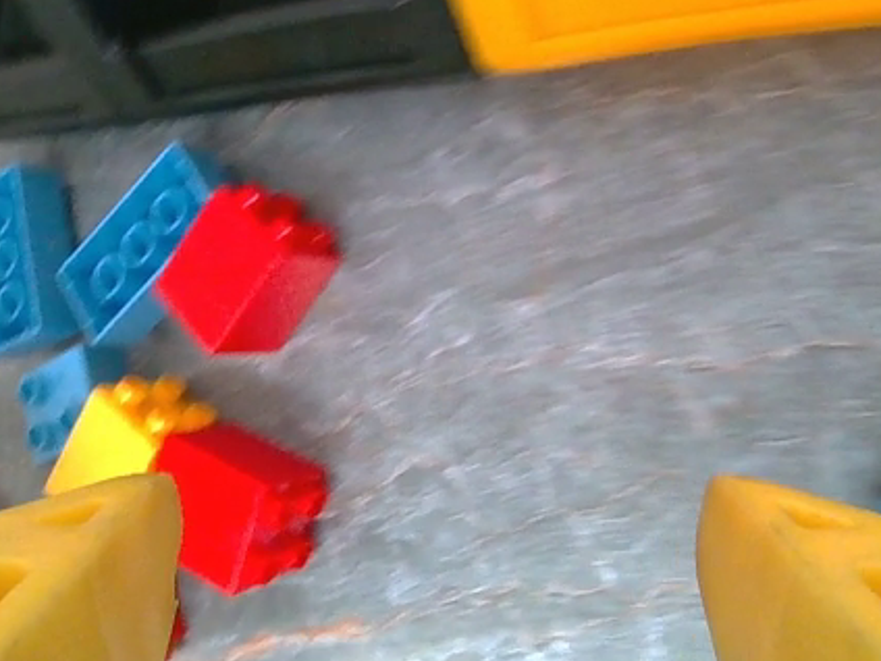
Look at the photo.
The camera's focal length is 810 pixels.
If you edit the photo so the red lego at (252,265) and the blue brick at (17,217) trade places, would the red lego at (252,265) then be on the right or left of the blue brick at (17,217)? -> left
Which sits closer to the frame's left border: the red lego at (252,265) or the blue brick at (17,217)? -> the blue brick
